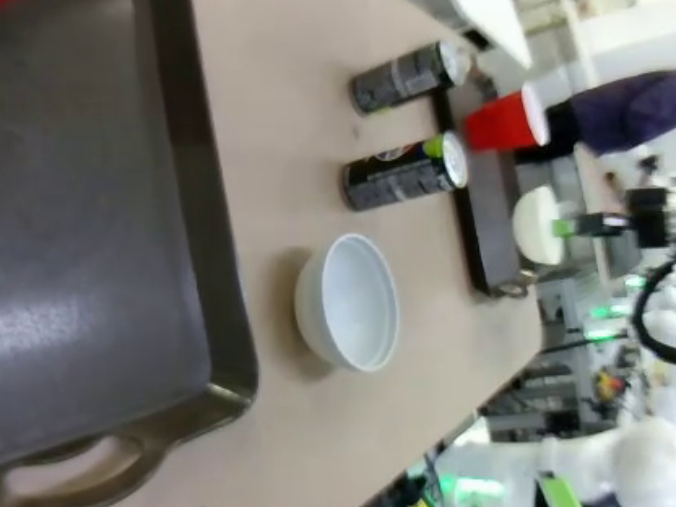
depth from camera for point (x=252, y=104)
478 mm
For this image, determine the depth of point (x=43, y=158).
301 mm
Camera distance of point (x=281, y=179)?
494 mm
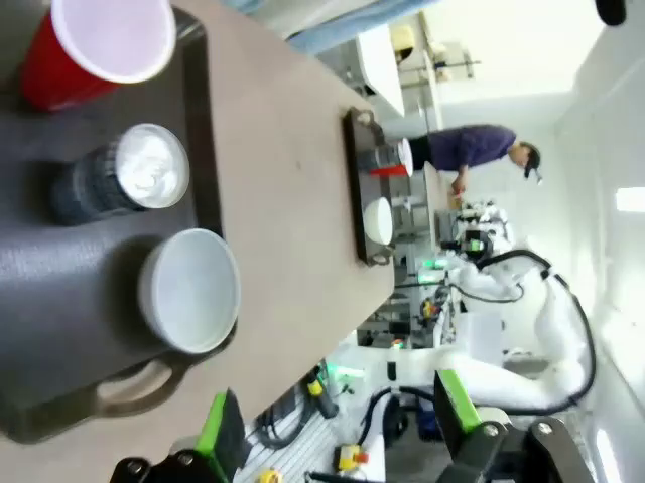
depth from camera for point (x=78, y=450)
222 mm
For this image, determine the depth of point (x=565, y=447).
67 mm
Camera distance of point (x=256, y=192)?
502 mm
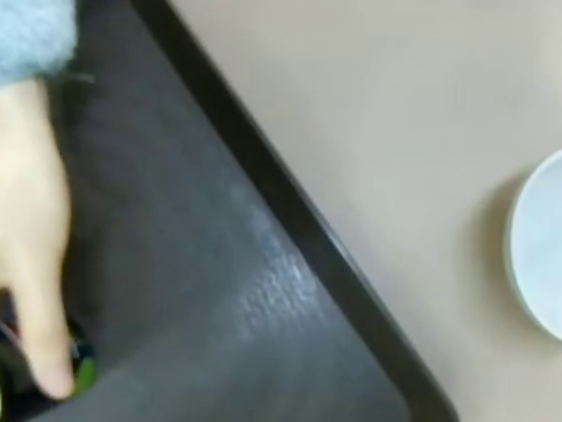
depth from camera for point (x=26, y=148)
212 mm
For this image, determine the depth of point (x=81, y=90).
310 mm
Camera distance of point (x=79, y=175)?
303 mm
